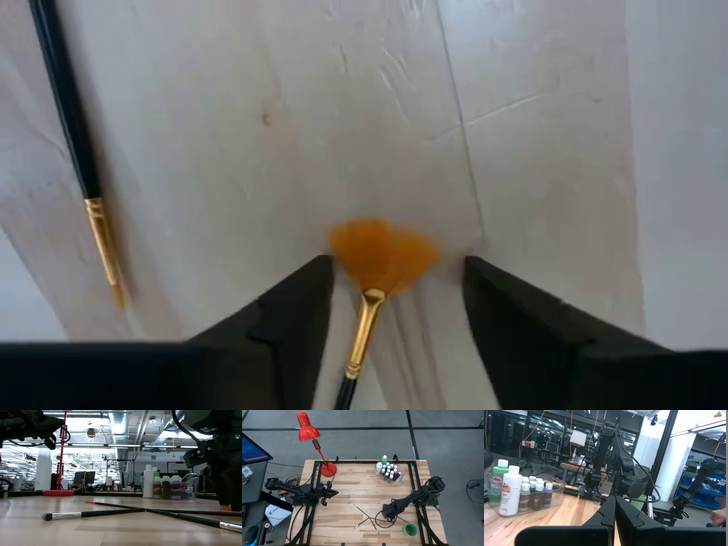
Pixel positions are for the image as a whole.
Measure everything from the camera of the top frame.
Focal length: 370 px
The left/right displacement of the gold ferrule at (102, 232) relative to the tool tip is 8.2 centimetres to the left.
